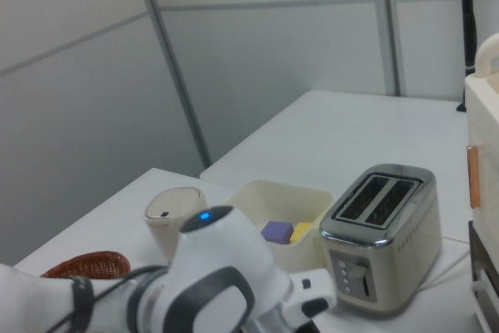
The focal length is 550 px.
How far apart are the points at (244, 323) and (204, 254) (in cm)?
11.4
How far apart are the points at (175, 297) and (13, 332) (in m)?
0.163
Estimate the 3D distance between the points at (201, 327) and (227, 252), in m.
0.089
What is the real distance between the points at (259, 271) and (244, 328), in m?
0.085
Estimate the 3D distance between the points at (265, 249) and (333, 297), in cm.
10.3
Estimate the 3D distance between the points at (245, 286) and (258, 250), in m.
0.045
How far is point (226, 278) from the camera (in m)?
0.613
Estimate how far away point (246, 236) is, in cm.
64.1
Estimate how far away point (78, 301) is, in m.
0.622
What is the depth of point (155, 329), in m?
0.598
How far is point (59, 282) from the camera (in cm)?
61.2
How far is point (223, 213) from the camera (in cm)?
63.9
